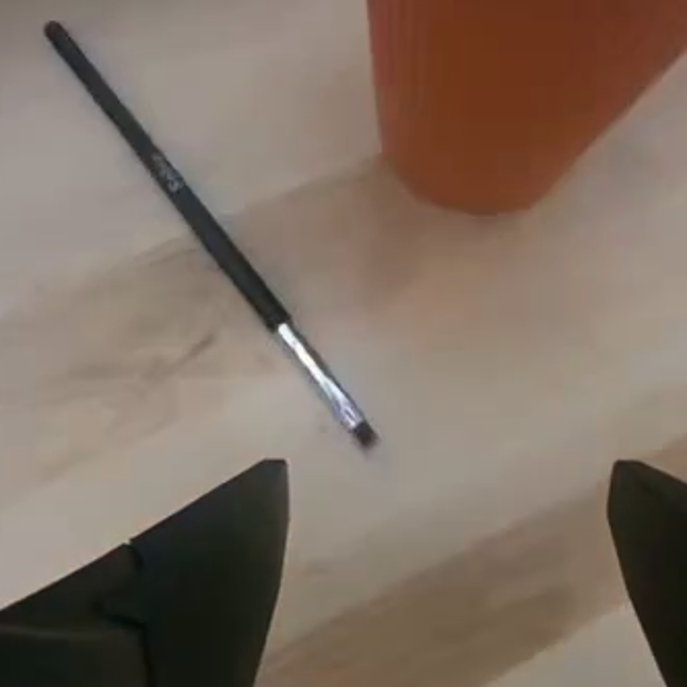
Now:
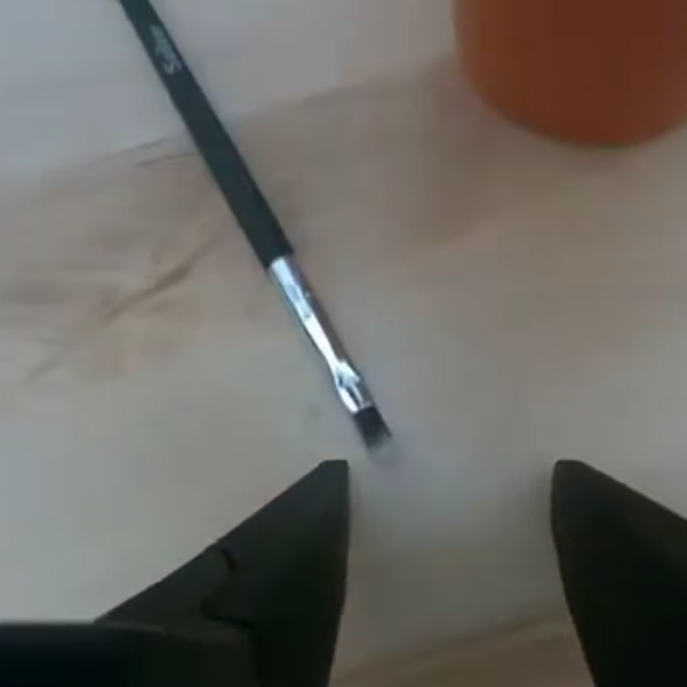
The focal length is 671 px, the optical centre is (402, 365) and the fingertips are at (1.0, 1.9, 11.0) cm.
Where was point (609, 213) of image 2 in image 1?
[508, 263]
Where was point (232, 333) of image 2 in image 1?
[254, 381]
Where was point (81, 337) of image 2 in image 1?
[140, 398]
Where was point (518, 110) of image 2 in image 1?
[434, 192]
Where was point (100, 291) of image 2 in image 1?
[146, 363]
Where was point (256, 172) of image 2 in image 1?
[250, 258]
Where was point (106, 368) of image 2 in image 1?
[164, 418]
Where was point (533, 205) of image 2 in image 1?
[453, 263]
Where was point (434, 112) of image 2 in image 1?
[370, 201]
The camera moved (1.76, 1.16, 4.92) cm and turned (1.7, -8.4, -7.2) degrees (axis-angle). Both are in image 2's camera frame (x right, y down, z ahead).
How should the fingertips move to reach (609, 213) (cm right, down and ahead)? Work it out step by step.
Same point in image 1: (508, 263)
Lens distortion: small
Corrected for the turn = (508, 263) rotated by (-1.7, 8.4, 7.2) degrees = (622, 301)
Shift in y = 301 - 213 = 88 px
Pixels from centre = 301 - 365 = -64 px
Depth = (focal length * move down - pixels from centre * move ahead) / shift = (671 * 1.16 - (-64) * 4.92) / 88 = (778.36 - (-314.88)) / 88 = 1093.24 / 88 = 12.4 cm
Right of the camera = (x - centre x) * depth / focal length = (609 - 402) * 12.4 / 671 = 3.8 cm
Down from the camera = (y - centre y) * depth / focal length = (213 - 365) * 12.4 / 671 = -2.8 cm
Offset = (right, down, depth) - fingertips = (3.8, -2.8, 12.4) - (1.0, 1.9, 11.0) = (2.8, -4.7, 1.4) cm
Between the fingers? no
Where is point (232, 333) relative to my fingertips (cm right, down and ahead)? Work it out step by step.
Same point in image 1: (254, 381)
Lens distortion: small
Corrected for the turn = (254, 381) rotated by (-1.7, 8.4, 7.2) degrees = (352, 388)
Shift in x = 352 - 232 = 120 px
Pixels from centre = 352 - 402 = -50 px
Depth = (focal length * move right - pixels from centre * move ahead) / shift = (671 * 1.76 - (-50) * 4.92) / 120 = (1180.96 - (-246)) / 120 = 1426.96 / 120 = 11.9 cm
Right of the camera = (x - centre x) * depth / focal length = (232 - 402) * 11.9 / 671 = -3.0 cm
Down from the camera = (y - centre y) * depth / focal length = (333 - 365) * 11.9 / 671 = -0.6 cm
Offset = (right, down, depth) - fingertips = (-3.0, -0.6, 11.9) - (1.0, 1.9, 11.0) = (-4.0, -2.5, 0.9) cm
Between the fingers? no
